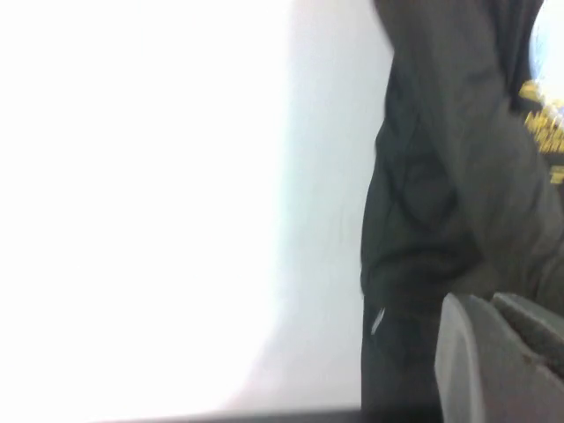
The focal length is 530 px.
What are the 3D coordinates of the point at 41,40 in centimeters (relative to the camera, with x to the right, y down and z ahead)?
(-20.7, -15.9, 47.1)

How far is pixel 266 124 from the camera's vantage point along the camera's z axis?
0.49 m

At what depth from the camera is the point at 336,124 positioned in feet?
1.63

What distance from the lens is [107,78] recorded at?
0.48m

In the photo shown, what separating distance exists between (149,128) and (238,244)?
0.14 metres

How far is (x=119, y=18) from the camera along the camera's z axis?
471 mm

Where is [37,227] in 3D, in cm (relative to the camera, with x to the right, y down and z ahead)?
(-22.5, 0.4, 50.2)

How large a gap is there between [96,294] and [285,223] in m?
0.20

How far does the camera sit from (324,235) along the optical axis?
51.9cm

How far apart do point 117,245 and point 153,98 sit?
0.467ft

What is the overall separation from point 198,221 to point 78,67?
0.565ft

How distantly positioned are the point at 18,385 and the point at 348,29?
46.3 cm

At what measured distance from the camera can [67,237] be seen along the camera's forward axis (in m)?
0.51

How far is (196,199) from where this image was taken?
0.51 m

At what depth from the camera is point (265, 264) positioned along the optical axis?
0.52 meters

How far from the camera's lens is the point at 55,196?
49.7 cm

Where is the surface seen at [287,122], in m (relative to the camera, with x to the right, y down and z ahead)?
(0.008, -0.093, 0.495)

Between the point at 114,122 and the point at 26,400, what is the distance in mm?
288
